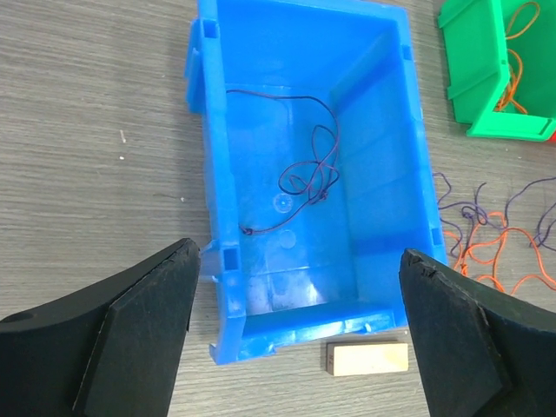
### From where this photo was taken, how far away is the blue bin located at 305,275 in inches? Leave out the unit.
13.1

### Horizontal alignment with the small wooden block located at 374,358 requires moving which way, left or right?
right

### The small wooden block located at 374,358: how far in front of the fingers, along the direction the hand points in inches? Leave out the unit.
1.2

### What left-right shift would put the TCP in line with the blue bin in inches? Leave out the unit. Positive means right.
0.1

